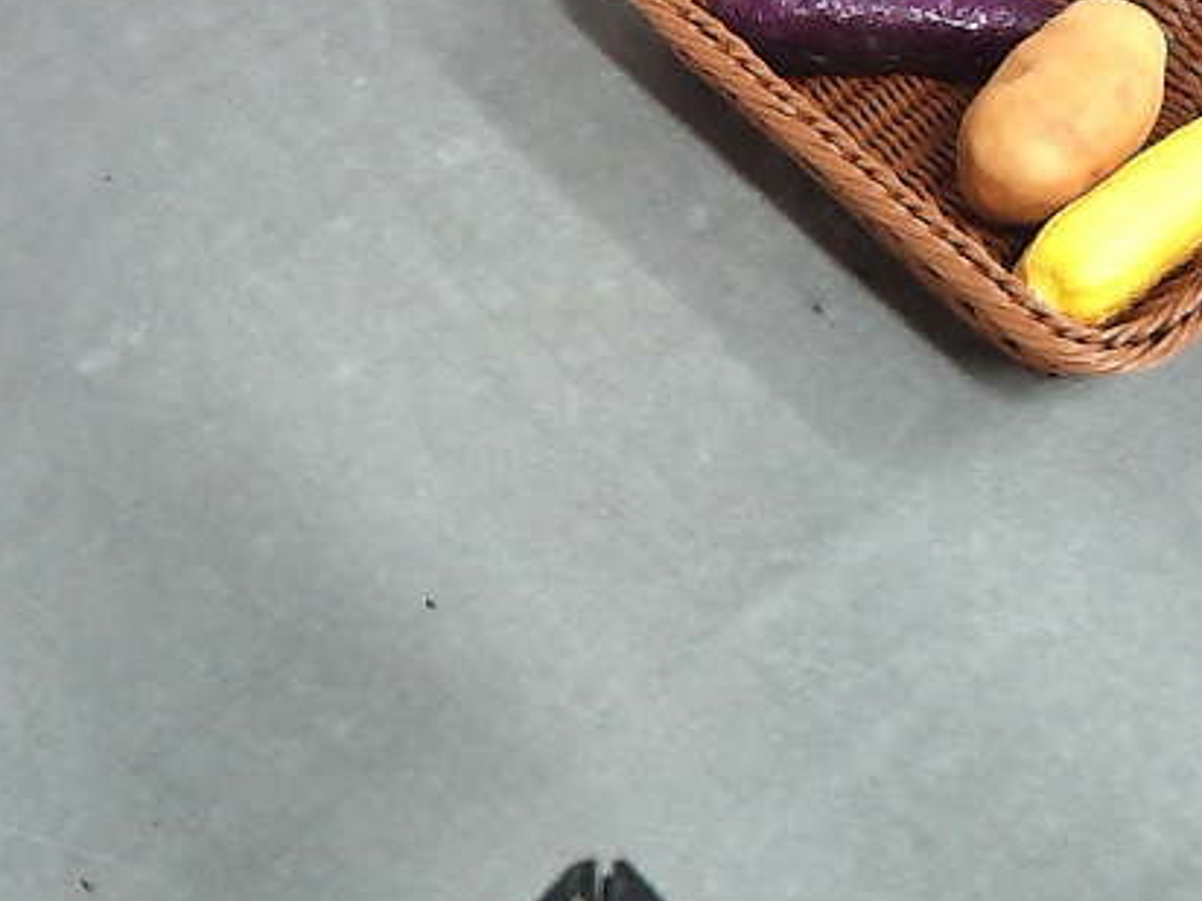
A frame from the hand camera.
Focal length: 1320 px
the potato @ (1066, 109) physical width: 61 millimeters
